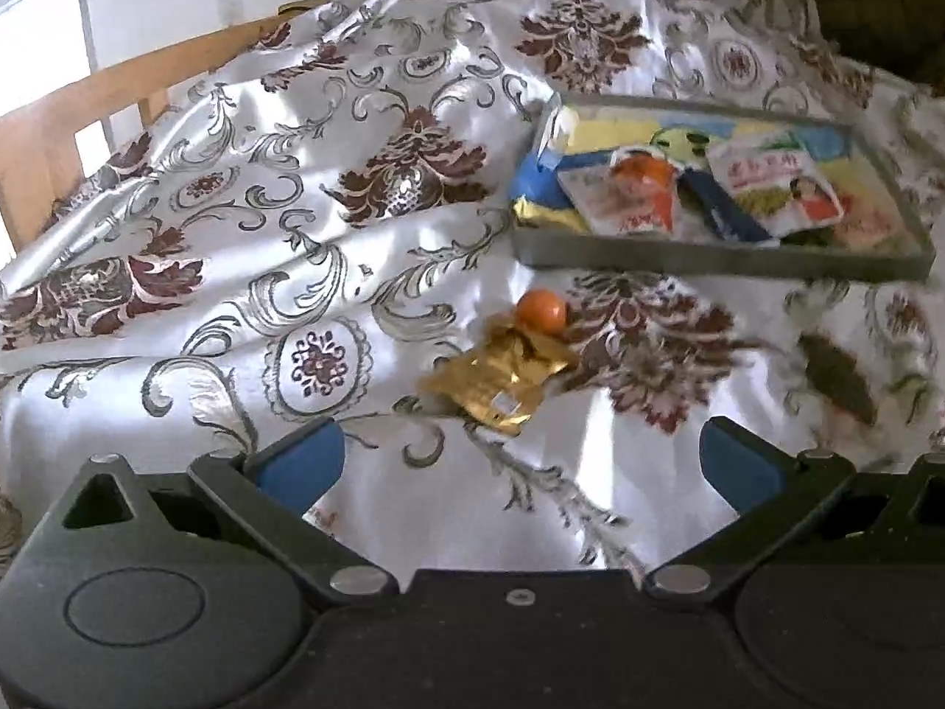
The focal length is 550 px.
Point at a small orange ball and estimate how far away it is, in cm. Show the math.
Position in the image: (541, 310)
Edge pixels: (515, 304), (569, 317)
Size in the image = √((569 − 515)² + (317 − 304)²) = 56 px
Actual size ≈ 3.6 cm
Distance from the camera = focal length × actual size ÷ size in the image = 550 × 3.6 ÷ 56 = 35.4 cm
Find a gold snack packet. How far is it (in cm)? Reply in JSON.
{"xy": [501, 377], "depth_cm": 30.9}
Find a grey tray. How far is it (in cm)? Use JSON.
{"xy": [722, 263], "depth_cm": 39.8}
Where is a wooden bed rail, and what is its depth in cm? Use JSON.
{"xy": [74, 105], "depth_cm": 40.7}
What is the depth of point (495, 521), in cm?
21.8
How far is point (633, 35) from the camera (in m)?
0.621
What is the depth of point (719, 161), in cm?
50.5
